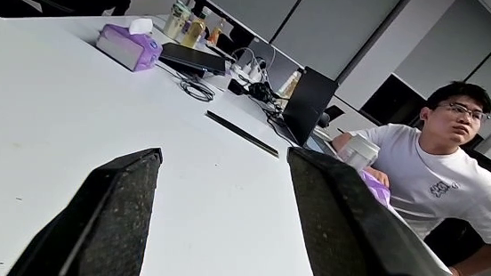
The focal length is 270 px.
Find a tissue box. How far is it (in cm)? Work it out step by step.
Position in the image: (135, 51)
Opposite edges: (120, 63), (134, 35)
Apparent size = sqrt((134 - 120)^2 + (63 - 35)^2) = 31 px
True size: about 6.2 cm
Distance = focal length * true size / apparent size = 270 * 6.2 / 31 = 54.0 cm
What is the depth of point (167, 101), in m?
0.544
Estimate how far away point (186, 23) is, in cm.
109.1
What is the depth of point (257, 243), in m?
0.328
